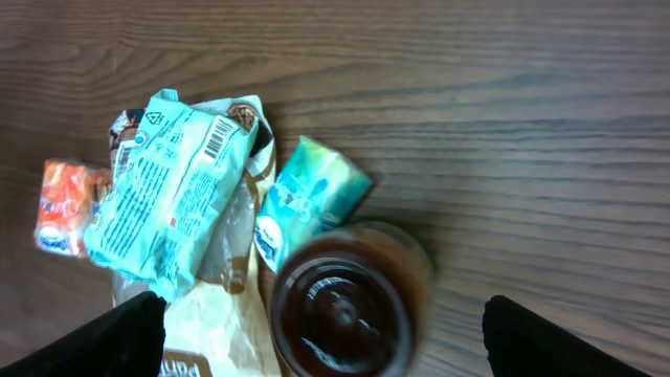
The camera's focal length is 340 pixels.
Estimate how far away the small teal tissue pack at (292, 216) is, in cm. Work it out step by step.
Physical span ≈ 7.5 cm
Edges: (262, 255), (341, 155)
Span in the image = √((341 − 262)² + (255 − 155)²) = 127 px
Depth = focal length × physical span ÷ span in the image = 340 × 7.5 ÷ 127 = 20.1 cm
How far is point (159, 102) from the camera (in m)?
0.217
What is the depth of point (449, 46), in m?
0.197
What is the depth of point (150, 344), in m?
0.089
